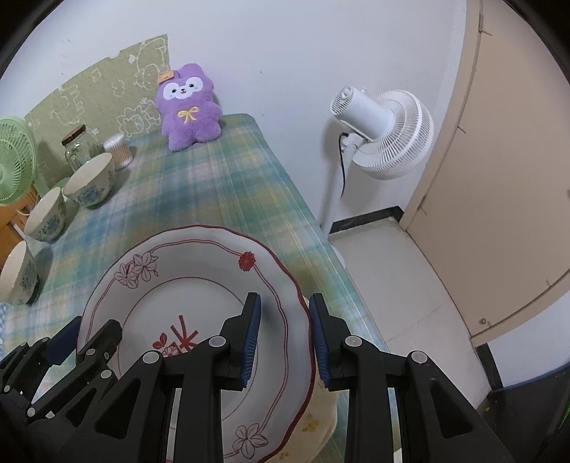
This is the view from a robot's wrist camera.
> Depth estimate for the surface at (374,359), please. Reply in plain English.
The surface at (374,359) is at a depth of 6.6 cm.
> Tell me the distance from the viewpoint to the surface at (99,291). Reply in plain English.
The distance between the lens and the surface at (99,291) is 12.6 cm.
> From the camera, how far is the surface at (137,98)? Reply in plain English.
Relative to the camera, the surface at (137,98) sits at a depth of 37.3 cm.
